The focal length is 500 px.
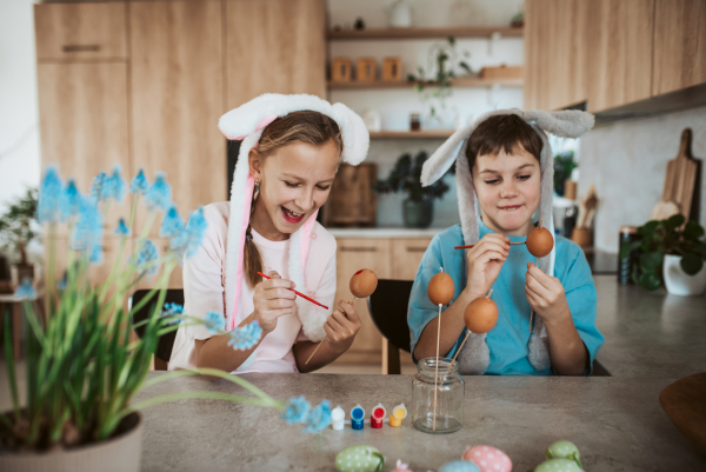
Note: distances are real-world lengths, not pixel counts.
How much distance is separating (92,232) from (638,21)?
2102 mm

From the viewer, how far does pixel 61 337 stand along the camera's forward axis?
0.51 metres

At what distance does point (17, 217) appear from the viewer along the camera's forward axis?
3.48 meters

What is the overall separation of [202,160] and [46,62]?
49.3 inches

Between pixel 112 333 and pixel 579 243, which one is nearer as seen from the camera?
pixel 112 333

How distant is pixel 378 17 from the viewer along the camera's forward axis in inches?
152

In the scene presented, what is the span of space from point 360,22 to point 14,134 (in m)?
2.98

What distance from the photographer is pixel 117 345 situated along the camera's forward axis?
542 mm

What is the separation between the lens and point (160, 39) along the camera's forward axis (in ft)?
11.1

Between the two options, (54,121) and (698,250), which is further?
(54,121)

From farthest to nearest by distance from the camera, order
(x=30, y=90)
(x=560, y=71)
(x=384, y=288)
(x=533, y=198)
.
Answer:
(x=30, y=90) > (x=560, y=71) > (x=384, y=288) > (x=533, y=198)

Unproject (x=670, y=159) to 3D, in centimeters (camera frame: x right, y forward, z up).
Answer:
(146, 229, 35)

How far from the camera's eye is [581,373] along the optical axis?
48.9 inches

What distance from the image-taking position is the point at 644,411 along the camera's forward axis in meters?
0.90

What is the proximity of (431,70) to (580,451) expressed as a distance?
3472 mm

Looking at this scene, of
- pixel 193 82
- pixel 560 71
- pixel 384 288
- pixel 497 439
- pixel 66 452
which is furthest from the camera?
pixel 193 82

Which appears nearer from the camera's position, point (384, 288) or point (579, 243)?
point (384, 288)

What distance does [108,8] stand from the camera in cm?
337

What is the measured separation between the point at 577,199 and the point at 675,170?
4.10 feet

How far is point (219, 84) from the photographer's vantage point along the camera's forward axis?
340 cm

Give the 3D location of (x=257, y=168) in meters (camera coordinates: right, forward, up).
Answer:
(-0.25, 1.29, 0.17)

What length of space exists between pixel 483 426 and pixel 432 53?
3.47 meters

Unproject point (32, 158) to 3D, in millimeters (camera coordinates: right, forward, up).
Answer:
(-2663, 4137, 645)
